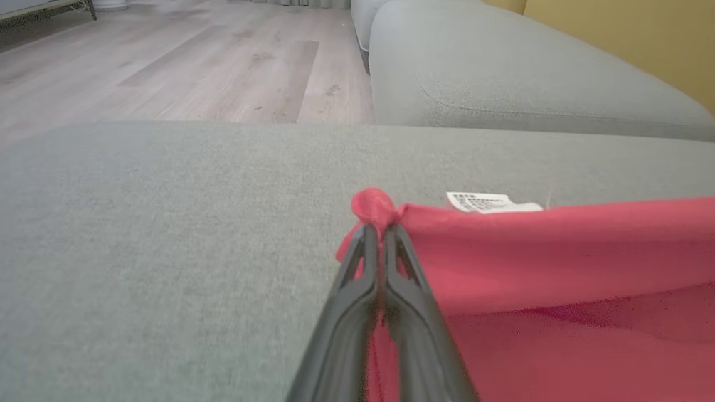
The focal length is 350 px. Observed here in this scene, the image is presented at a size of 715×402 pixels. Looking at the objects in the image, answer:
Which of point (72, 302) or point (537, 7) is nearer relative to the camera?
point (72, 302)

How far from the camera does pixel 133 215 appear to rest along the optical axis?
0.684 feet

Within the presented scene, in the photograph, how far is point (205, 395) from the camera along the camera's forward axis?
12.7 cm

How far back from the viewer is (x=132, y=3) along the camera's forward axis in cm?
275.5

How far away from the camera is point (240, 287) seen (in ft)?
0.544

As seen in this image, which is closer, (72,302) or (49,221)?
(72,302)

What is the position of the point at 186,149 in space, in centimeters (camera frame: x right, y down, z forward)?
(-13.5, -4.0, 28.4)

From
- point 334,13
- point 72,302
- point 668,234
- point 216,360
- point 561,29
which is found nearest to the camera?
point 668,234

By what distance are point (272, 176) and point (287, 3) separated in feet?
11.234

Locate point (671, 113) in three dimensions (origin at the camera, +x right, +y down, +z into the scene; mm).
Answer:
(506, -142, 520)

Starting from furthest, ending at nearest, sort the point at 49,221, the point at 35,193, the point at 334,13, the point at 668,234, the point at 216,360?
the point at 334,13
the point at 35,193
the point at 49,221
the point at 216,360
the point at 668,234

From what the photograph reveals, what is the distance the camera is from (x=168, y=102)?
1.263 metres

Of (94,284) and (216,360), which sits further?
(94,284)

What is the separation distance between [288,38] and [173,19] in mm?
870

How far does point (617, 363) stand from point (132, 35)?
2497 mm

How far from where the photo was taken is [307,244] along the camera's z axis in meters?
0.189

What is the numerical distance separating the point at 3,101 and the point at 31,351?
157.6 centimetres

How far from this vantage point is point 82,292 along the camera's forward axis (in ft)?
0.537

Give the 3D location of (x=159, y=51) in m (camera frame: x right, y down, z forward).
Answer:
(-0.970, -0.735, 1.757)

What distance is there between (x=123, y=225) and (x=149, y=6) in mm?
3216

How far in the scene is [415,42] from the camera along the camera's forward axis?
30.08 inches

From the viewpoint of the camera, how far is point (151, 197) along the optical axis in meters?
0.225

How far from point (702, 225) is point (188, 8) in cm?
330.7
